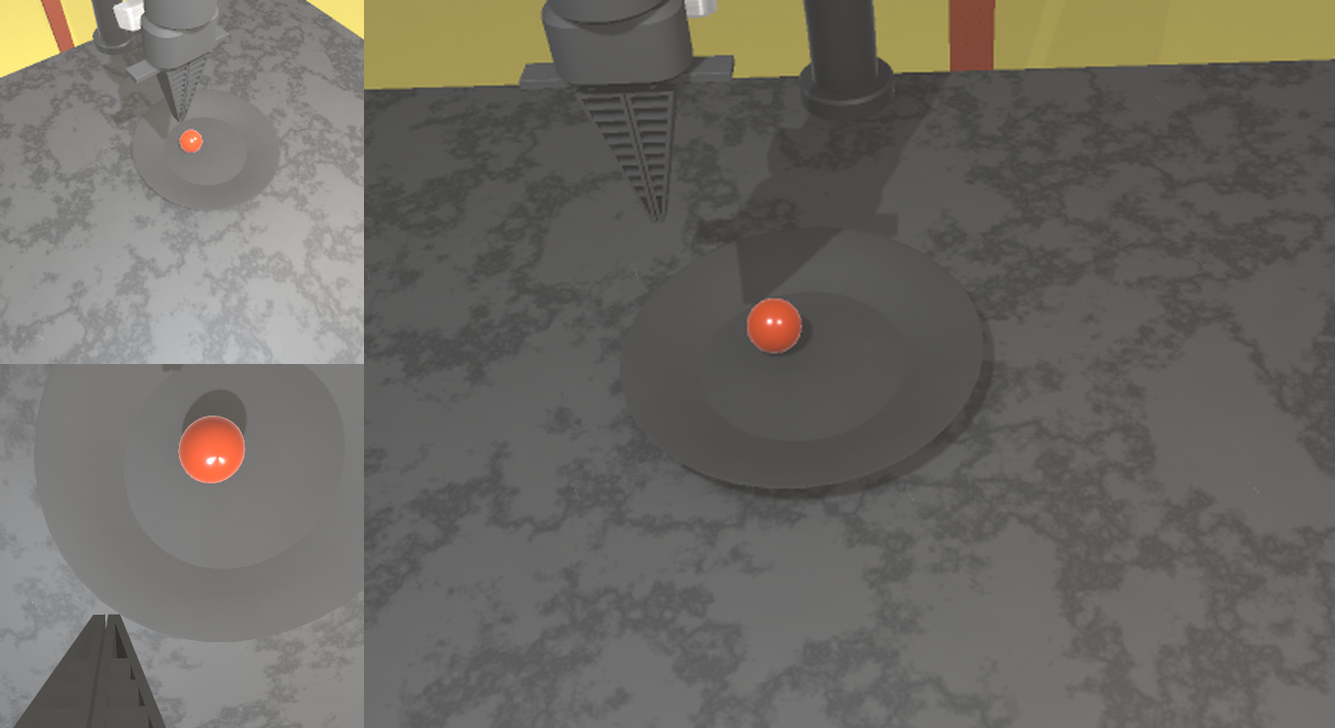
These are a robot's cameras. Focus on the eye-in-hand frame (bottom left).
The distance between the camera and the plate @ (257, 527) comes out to 10.6 in.
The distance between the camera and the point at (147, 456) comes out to 9.4 in.
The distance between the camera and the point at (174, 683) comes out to 13.0 in.
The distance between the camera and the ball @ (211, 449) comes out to 8.0 in.
